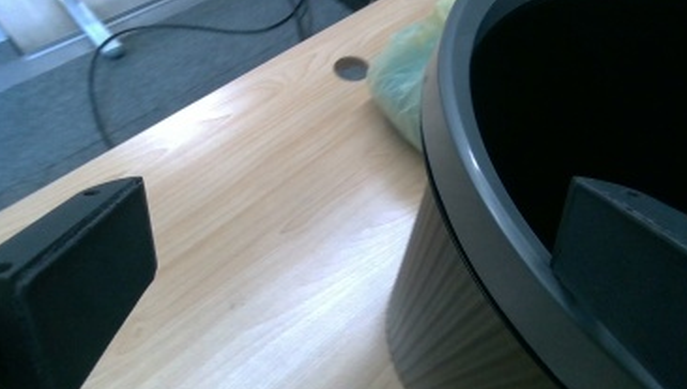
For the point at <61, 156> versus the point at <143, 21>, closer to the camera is the point at <61, 156>.
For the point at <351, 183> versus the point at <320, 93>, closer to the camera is the point at <351, 183>.
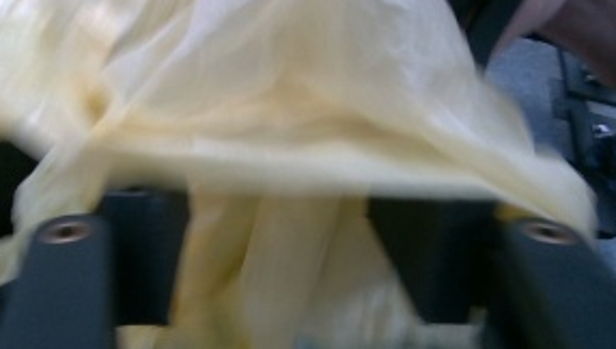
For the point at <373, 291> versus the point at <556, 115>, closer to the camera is the point at <373, 291>.
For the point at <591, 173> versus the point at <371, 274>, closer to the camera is the point at <371, 274>.
